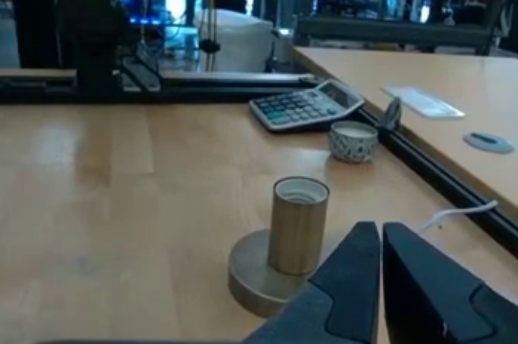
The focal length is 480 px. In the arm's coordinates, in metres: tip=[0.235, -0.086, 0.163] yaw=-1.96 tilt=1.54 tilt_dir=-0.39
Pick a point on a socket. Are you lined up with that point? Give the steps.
Socket: pixel (278, 248)
Spot straight below the gripper: below the picture
Error right in the picture ≈ -0.036 m
Error up in the picture ≈ 0.209 m
Picture right, in the arm's axes = (cos(yaw), sin(yaw)) = (cos(-1.96), sin(-1.96)) = (-0.379, -0.925)
Picture up, in the arm's axes = (-sin(yaw), cos(yaw)) = (0.925, -0.379)
Move = error right × picture right + error up × picture up = -0.036 × (-0.379, -0.925) + 0.209 × (0.925, -0.379) = (0.207, -0.046) m
Target = tip + move = (0.235, -0.086) + (0.207, -0.046) = (0.442, -0.132) m
Distance to move = √(0.207² + (-0.046)²) = 0.212 m
Lined up (within 0.02 m)? 0.212 ≥ 0.02, so no
